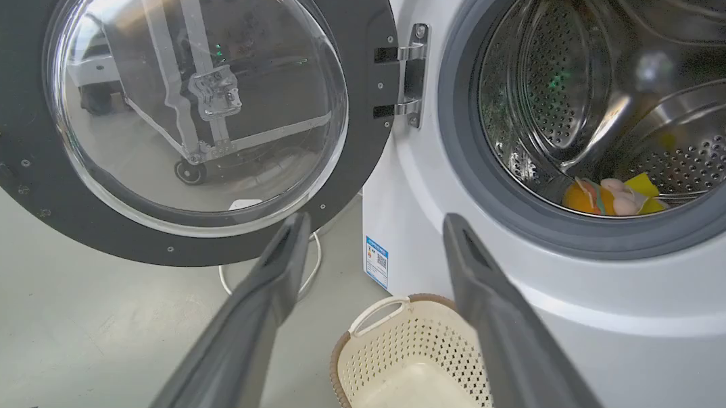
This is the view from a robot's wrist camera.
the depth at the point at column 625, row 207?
Roughly 49.6 cm.

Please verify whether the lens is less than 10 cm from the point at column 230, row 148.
No.

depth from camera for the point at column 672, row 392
Maybe 32.4 cm.

